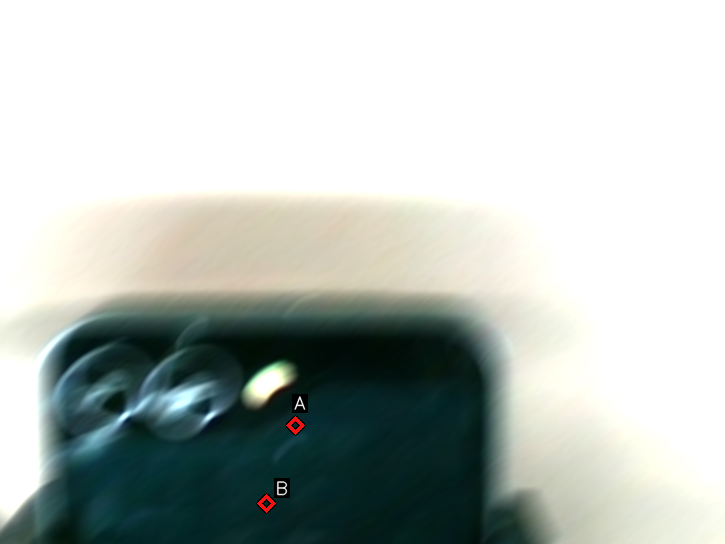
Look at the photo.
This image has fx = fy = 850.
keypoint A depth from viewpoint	12.8 cm
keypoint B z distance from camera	12.9 cm
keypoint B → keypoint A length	1.3 cm
